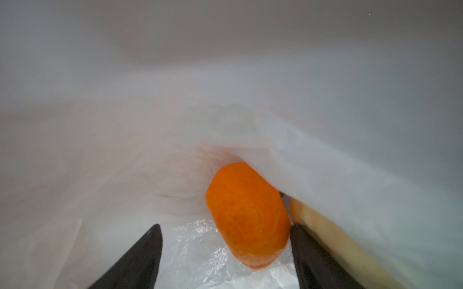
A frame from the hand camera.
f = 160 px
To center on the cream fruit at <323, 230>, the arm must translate right.
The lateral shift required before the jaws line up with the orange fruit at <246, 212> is 0.01 metres right.
